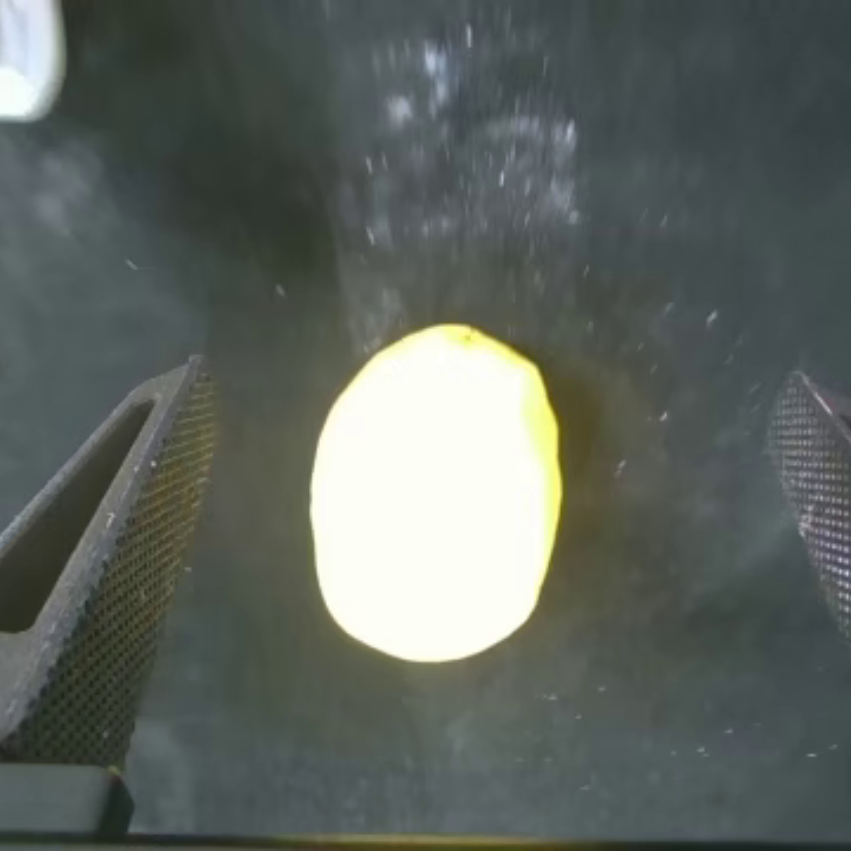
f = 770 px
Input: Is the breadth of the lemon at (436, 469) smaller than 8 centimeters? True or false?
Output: True
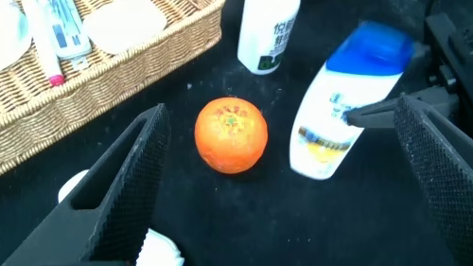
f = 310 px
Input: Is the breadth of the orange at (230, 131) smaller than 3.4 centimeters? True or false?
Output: False
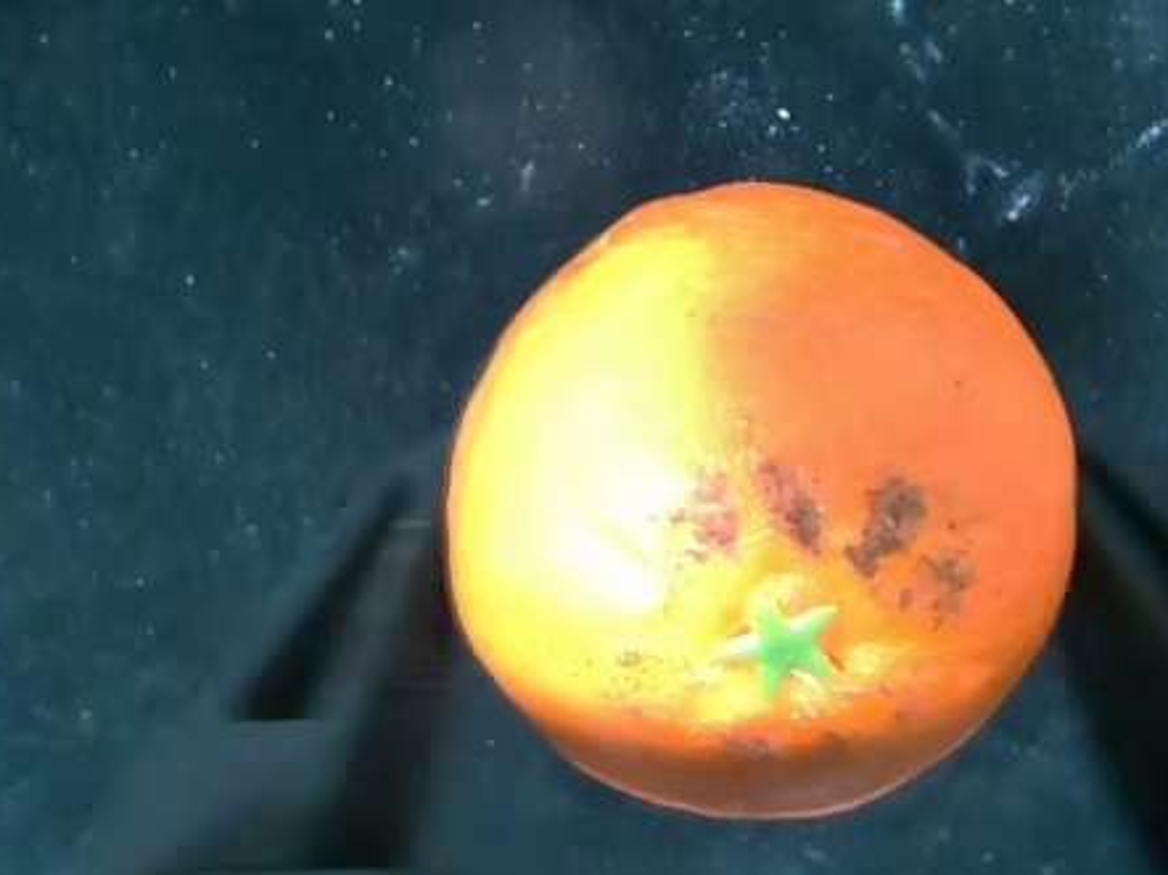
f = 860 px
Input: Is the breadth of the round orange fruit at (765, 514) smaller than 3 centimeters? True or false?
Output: False
